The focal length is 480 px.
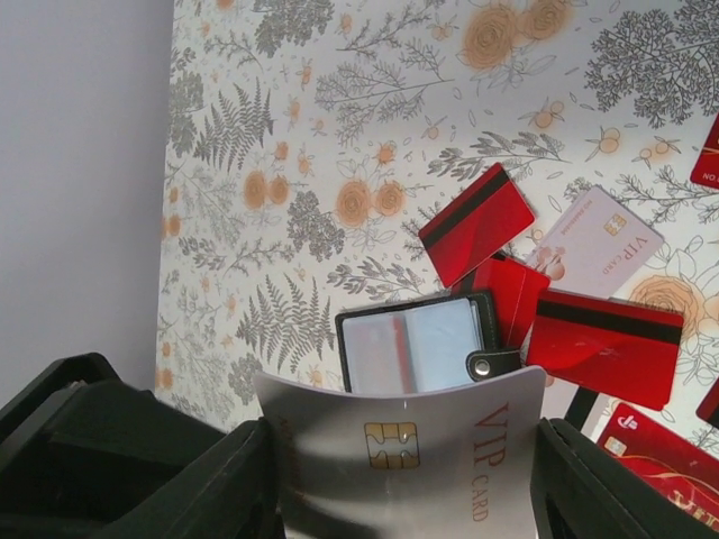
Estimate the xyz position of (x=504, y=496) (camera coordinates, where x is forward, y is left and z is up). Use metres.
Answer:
(0.093, -0.029, -0.045)

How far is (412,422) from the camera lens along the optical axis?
80 mm

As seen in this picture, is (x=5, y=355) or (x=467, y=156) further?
(x=5, y=355)

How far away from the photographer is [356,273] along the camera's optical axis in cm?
42.8

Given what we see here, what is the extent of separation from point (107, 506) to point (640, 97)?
317mm

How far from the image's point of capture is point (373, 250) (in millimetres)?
415

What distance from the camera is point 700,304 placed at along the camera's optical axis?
251 mm

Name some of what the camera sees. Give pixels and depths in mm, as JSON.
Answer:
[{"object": "silver-white VIP card", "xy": [461, 427], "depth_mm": 82}]

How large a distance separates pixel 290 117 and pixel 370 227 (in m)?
0.156

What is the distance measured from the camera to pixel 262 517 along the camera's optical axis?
88 millimetres

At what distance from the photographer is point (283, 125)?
0.496m

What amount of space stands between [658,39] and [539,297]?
0.168 meters

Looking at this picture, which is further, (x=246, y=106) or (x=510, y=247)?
(x=246, y=106)

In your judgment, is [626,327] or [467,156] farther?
[467,156]

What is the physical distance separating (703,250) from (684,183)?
3.9 centimetres

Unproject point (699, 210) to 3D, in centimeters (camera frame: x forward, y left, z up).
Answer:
(25.1, -18.9, 3.3)

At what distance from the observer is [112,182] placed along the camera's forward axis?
2.206 feet

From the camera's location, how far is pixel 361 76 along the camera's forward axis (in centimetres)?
42.4
